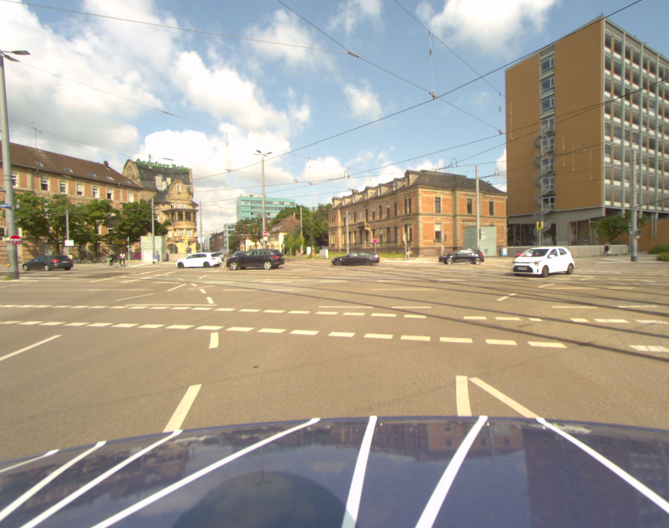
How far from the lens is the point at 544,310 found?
7.82 meters

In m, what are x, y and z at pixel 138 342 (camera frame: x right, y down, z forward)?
(-3.61, 1.46, 6.70)

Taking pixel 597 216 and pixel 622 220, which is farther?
pixel 597 216

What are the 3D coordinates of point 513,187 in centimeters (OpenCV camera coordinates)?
(3650, -1533, 6131)

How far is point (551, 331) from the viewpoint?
5.93m

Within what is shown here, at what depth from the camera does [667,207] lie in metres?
55.3

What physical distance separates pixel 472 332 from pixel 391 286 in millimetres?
7776

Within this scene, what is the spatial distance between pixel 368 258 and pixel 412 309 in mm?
20302

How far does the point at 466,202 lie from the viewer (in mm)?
48632

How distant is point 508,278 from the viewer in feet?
50.6

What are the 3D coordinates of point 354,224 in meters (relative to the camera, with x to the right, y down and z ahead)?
(4.80, -8.46, 69.45)

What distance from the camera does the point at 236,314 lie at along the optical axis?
898 cm

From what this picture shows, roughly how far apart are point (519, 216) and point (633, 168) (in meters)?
19.3

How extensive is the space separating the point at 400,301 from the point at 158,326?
21.1 ft

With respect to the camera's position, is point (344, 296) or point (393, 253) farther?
point (393, 253)

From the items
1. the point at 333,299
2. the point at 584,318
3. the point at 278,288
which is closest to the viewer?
the point at 584,318

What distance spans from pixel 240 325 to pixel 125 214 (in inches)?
2627

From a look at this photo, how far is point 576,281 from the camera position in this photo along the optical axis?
13220 mm

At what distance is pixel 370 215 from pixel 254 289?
47.3m

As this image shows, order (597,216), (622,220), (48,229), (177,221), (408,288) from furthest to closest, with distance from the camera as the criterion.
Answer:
(177,221) > (48,229) > (597,216) > (622,220) > (408,288)

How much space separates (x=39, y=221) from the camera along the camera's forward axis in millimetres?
52718

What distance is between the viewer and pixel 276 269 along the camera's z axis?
89.3 ft
